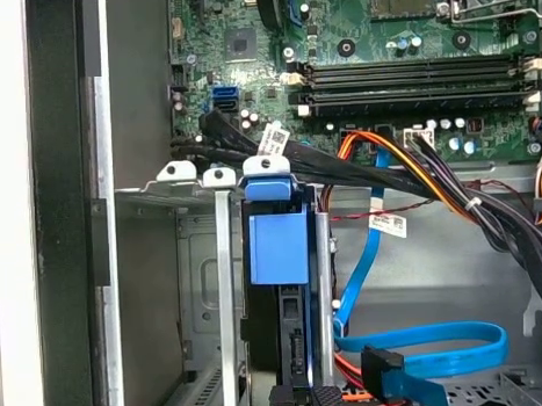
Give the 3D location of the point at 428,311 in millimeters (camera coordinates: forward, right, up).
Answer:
(319, 111, -76)

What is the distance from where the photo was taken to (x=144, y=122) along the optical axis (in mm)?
263

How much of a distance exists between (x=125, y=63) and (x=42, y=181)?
9.8cm

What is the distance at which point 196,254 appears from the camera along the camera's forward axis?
0.330 meters

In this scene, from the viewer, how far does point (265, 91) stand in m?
0.317

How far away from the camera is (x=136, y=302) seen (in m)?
0.236

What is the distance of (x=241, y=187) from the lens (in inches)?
6.89

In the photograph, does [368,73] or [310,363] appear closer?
[310,363]

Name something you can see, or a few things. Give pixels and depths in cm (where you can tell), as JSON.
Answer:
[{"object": "disk", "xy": [279, 296], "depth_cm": 17.5}, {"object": "cables", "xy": [392, 392]}]

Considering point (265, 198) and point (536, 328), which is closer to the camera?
point (265, 198)

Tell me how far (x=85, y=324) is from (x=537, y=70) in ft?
0.975

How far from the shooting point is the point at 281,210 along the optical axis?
17.6 cm

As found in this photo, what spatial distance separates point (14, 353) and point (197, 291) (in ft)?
0.508

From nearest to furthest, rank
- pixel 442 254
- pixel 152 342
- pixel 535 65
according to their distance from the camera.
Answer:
pixel 152 342 → pixel 535 65 → pixel 442 254

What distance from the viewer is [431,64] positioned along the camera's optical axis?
0.304 meters

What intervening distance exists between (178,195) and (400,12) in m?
0.205

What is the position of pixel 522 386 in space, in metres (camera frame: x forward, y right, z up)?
(0.295, 0.167, -0.122)

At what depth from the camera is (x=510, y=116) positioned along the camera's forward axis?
30.3 cm
